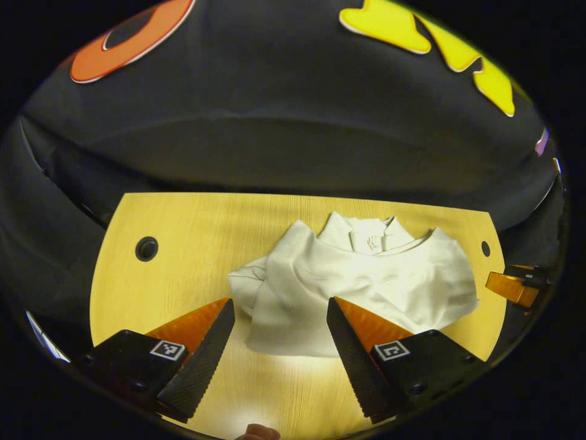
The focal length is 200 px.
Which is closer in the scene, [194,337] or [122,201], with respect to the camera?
[194,337]

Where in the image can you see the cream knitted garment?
(365,281)

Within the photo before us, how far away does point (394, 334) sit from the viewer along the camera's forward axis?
0.263 ft

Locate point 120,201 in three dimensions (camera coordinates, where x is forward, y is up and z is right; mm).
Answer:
(370, 62, -461)

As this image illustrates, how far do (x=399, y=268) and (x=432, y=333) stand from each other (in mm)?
266

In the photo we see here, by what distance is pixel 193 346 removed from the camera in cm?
6.9

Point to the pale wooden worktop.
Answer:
[188, 244]

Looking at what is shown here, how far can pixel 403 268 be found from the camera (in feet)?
0.993

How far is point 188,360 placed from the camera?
0.056 meters

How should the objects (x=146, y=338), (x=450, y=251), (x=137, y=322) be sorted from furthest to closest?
(x=450, y=251)
(x=137, y=322)
(x=146, y=338)

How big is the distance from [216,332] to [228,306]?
0.116ft

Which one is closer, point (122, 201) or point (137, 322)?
point (137, 322)

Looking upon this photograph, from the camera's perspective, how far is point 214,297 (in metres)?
0.283

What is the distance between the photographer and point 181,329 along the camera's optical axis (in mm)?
82

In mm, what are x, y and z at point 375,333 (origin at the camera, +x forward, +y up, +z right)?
(84, -71, 47)

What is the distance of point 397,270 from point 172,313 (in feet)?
1.334

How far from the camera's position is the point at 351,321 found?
0.101 meters

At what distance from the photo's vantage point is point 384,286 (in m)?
0.284

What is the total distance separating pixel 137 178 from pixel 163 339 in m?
0.469
